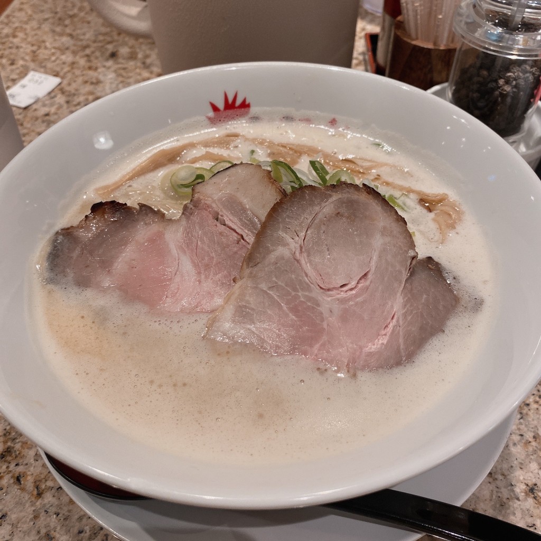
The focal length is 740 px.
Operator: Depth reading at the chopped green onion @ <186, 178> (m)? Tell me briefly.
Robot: The depth is 0.32 m.
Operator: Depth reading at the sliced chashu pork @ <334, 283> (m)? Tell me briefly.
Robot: The depth is 0.27 m.
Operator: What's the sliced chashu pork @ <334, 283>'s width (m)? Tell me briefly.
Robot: Approximately 0.08 m.
